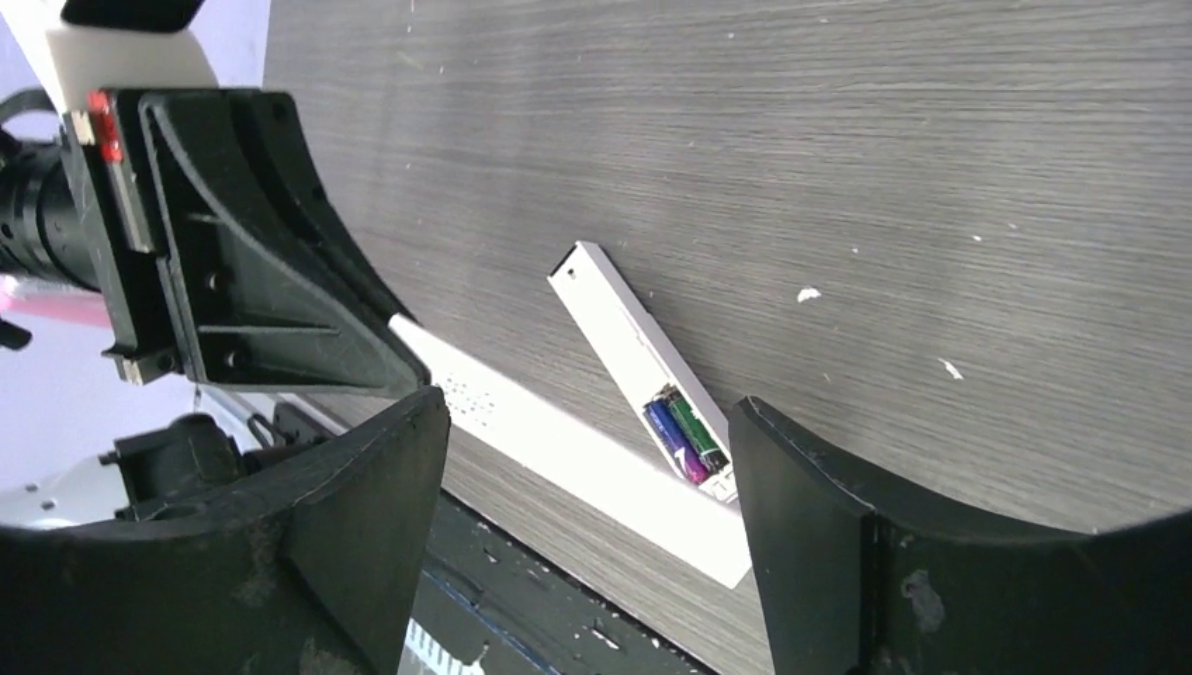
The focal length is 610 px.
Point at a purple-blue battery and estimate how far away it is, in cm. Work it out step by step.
Location: (664, 422)
Edges: (651, 402), (702, 481)
Span in the image = sqrt((702 - 651)**2 + (481 - 402)**2) = 94 px
True span ~ 4.4 cm
Distance = focal length * true span / span in the image = 610 * 4.4 / 94 = 28.6 cm
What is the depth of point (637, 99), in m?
0.326
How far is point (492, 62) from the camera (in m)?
0.395
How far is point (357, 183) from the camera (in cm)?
49.6
